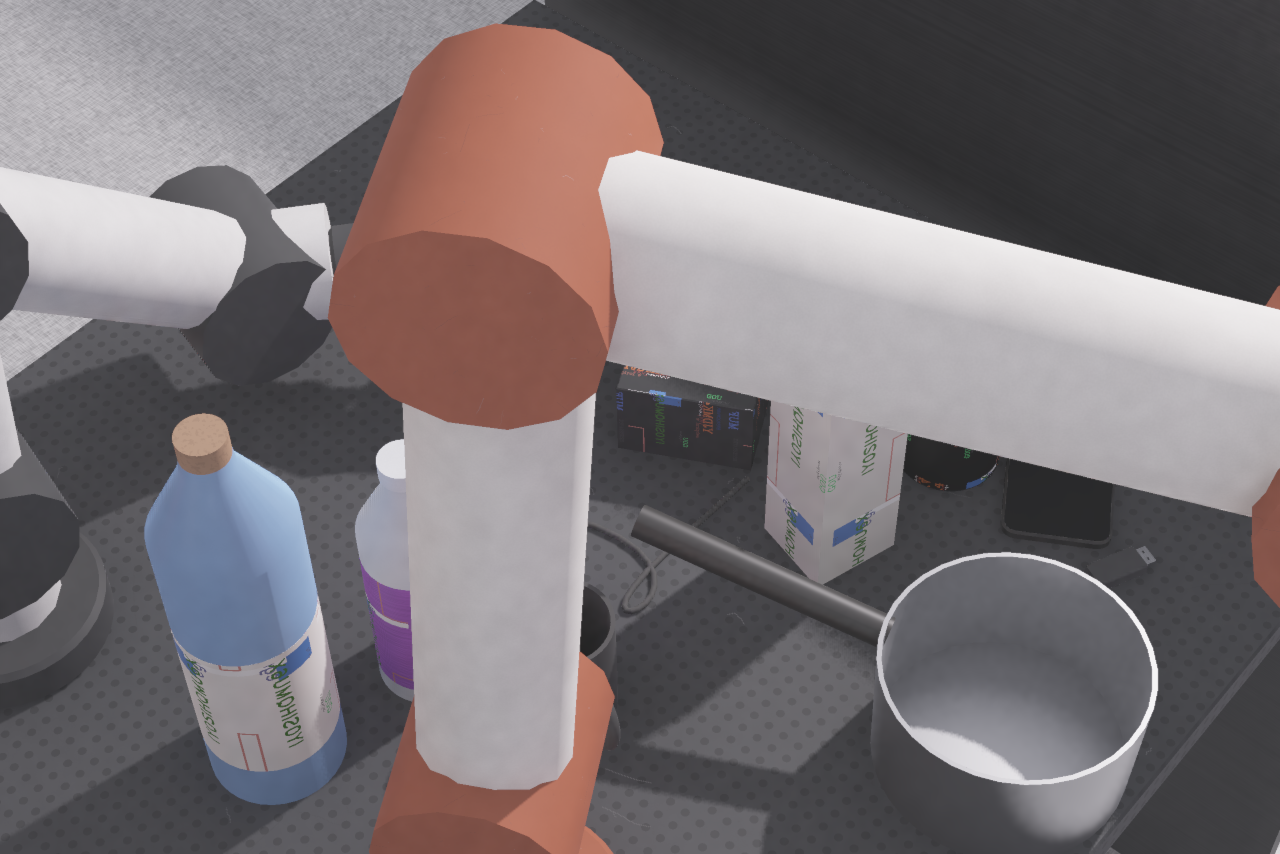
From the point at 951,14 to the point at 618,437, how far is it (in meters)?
0.40

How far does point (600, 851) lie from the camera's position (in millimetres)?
1336

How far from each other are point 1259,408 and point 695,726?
0.65 m

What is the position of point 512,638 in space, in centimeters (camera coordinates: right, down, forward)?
(-5.9, 9.8, 102.7)

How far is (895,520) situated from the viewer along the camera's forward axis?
59.22 inches

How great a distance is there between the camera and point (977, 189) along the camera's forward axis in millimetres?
1714

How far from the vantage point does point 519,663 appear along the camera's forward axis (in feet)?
3.43

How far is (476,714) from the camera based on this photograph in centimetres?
107.8

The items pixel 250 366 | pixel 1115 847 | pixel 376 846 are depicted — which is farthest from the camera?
pixel 1115 847

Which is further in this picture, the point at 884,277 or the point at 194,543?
the point at 194,543

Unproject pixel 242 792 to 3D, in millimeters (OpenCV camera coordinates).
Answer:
(-250, 230, 1395)

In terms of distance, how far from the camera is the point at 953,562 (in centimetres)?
139.8

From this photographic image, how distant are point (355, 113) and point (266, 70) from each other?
0.15 meters

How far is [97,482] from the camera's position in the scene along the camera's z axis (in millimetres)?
1571

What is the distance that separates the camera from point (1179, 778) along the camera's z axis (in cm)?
201.1

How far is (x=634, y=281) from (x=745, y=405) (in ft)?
2.27

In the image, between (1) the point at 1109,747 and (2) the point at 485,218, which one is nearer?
(2) the point at 485,218
